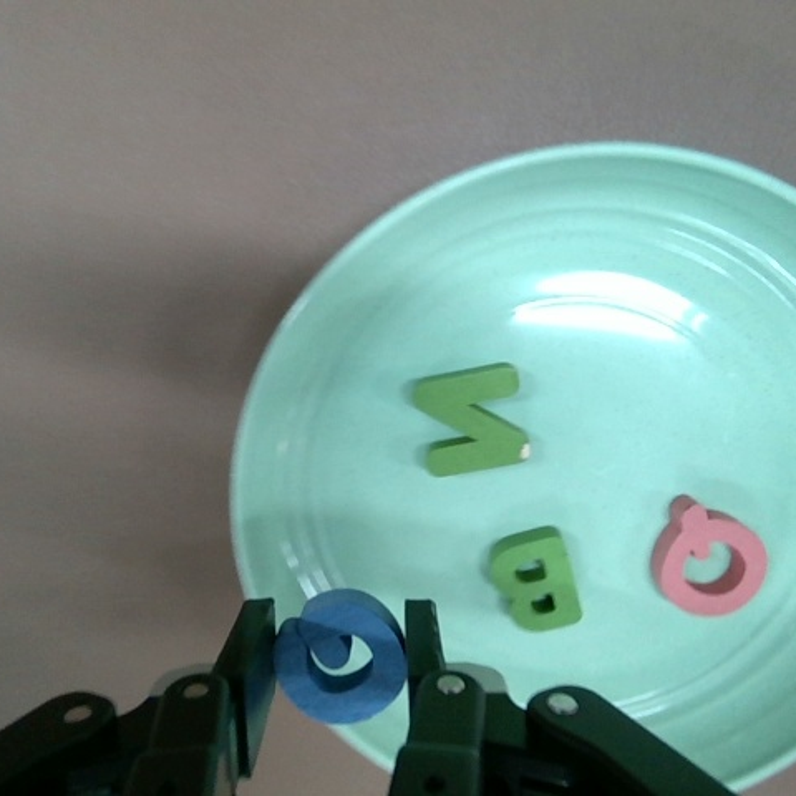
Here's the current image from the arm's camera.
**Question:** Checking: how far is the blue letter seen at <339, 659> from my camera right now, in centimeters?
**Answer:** 14.3 centimeters

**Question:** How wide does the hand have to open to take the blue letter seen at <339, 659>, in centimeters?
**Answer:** 3.1 centimeters

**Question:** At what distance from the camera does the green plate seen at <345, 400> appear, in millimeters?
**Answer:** 193 millimeters

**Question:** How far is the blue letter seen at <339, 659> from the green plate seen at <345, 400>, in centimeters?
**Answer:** 7.7 centimeters

